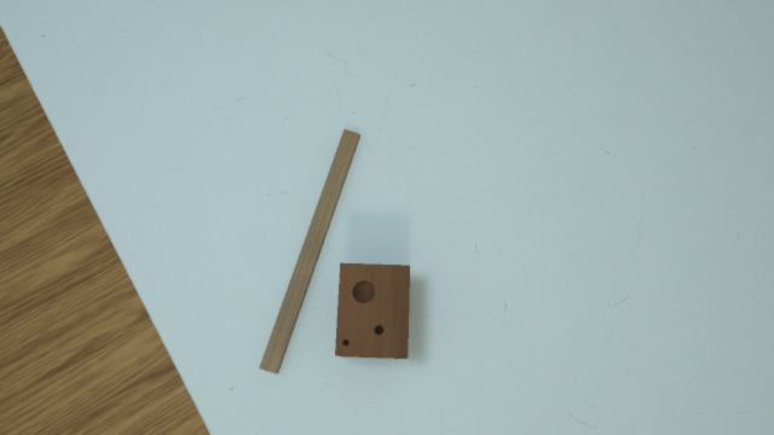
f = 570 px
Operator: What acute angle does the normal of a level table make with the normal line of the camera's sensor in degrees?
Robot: 15
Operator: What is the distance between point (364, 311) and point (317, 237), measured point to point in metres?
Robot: 0.089
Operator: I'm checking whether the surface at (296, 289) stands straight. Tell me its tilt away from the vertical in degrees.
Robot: 89
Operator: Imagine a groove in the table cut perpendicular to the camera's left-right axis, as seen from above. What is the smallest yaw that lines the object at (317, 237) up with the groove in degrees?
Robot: 19
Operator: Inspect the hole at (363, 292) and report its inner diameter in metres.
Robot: 0.016
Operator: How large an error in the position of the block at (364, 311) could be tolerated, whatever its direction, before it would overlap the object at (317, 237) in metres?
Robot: 0.026
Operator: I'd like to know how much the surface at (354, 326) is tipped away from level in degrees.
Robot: 0
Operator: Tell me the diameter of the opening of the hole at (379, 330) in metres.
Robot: 0.007
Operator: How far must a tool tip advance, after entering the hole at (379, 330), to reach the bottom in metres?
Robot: 0.013
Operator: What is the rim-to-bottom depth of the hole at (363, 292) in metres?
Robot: 0.010
